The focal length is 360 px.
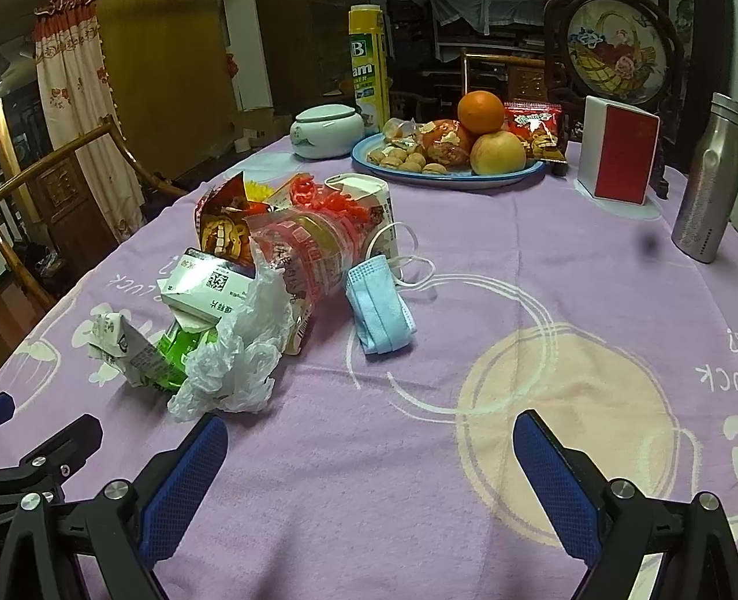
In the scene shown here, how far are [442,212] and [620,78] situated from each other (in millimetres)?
419

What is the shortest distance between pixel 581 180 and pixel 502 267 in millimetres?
310

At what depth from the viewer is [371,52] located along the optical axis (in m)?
0.538

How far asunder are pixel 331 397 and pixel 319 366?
2.8 cm

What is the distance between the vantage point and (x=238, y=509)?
16.1 cm

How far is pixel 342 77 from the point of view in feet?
7.548

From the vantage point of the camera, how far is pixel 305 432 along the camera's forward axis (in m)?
0.199

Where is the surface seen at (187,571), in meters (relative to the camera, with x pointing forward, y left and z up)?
(0.130, 0.098, -0.144)

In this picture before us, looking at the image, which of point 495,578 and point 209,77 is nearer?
point 495,578

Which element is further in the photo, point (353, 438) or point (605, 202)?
point (605, 202)

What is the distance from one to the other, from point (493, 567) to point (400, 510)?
57 mm

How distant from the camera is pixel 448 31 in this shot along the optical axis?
3.736 metres

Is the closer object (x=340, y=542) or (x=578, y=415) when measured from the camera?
(x=340, y=542)

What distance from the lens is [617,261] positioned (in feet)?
0.993

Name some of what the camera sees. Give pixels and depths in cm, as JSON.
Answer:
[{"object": "red printed snack wrapper", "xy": [223, 226], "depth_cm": 26.6}, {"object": "pale blue face mask", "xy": [379, 309], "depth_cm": 23.2}]

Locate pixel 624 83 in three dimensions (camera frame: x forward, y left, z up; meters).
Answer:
(0.387, -0.415, 0.362)

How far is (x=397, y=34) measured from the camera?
3922 millimetres

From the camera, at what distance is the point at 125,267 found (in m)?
0.381
